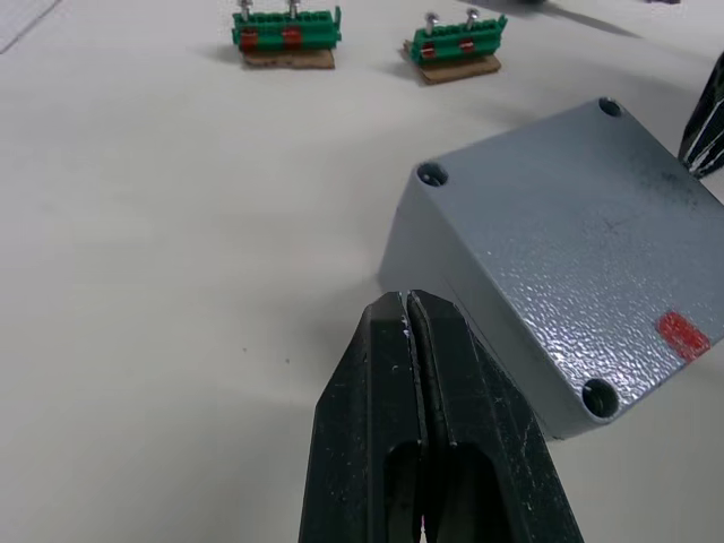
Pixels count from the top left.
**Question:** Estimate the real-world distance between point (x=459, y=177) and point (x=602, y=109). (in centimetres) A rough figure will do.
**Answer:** 6 centimetres.

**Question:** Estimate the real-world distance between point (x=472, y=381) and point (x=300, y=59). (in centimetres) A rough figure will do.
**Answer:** 18 centimetres.

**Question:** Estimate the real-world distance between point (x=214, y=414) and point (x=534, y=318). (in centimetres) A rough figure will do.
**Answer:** 9 centimetres.

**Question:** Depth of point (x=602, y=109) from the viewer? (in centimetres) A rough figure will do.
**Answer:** 13 centimetres.

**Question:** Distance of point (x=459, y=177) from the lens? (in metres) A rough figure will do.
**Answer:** 0.11 metres.

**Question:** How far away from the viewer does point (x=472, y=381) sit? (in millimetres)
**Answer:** 65 millimetres.

